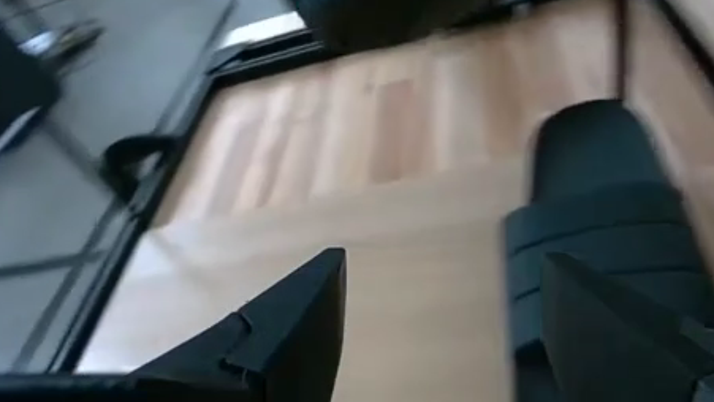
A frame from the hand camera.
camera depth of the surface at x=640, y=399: 0.064 m
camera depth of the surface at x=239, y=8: 3.601 m
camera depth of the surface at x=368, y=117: 0.559 m
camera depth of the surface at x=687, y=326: 0.067 m
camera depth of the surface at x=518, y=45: 0.551 m
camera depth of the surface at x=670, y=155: 0.375 m
